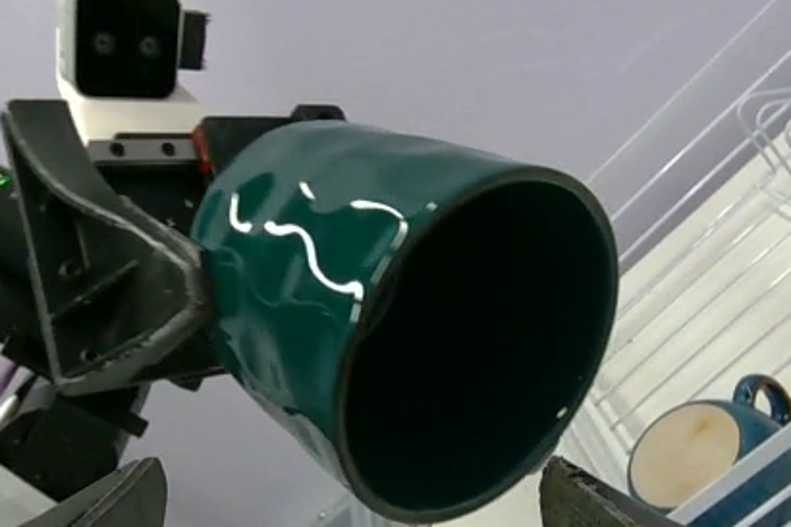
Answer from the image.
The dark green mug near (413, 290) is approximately 10 cm in width.
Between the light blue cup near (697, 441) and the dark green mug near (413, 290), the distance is 24 cm.
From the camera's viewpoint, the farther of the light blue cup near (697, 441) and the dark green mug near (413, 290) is the light blue cup.
